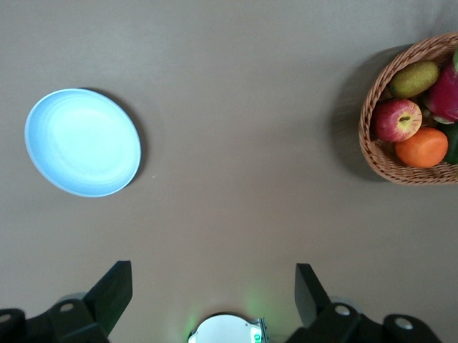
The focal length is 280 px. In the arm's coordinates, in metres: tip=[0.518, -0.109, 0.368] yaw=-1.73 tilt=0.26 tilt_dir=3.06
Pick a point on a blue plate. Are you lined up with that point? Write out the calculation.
Blue plate: at (81, 142)
Where the gripper would land: (221, 139)
Gap right in the image ≈ -0.255 m
Gap up in the image ≈ 0.003 m
Image right, in the arm's axes = (cos(yaw), sin(yaw)) = (cos(-1.73), sin(-1.73)) = (-0.159, -0.987)
Image up, in the arm's axes = (-sin(yaw), cos(yaw)) = (0.987, -0.159)
Move = gap right · image right + gap up · image up = -0.255 · (-0.159, -0.987) + 0.003 · (0.987, -0.159) = (0.044, 0.251) m
New position = tip + move = (0.518, -0.109) + (0.044, 0.251) = (0.562, 0.142) m
Length of the move = √(0.044² + 0.251²) = 0.255 m
Lined up (within 0.02 m)? 0.255 ≥ 0.02, so no
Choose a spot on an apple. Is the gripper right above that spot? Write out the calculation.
Apple: at (397, 120)
Where the gripper would land: (221, 139)
Gap right in the image ≈ 0.281 m
Gap up in the image ≈ 0.041 m
Image right, in the arm's axes = (cos(yaw), sin(yaw)) = (cos(-1.73), sin(-1.73)) = (-0.159, -0.987)
Image up, in the arm's axes = (-sin(yaw), cos(yaw)) = (0.987, -0.159)
Move = gap right · image right + gap up · image up = 0.281 · (-0.159, -0.987) + 0.041 · (0.987, -0.159) = (-0.004, -0.284) m
New position = tip + move = (0.518, -0.109) + (-0.004, -0.284) = (0.514, -0.393) m
Length of the move = √((-0.004)² + (-0.284)²) = 0.284 m
Lined up (within 0.02 m)? 0.284 ≥ 0.02, so no
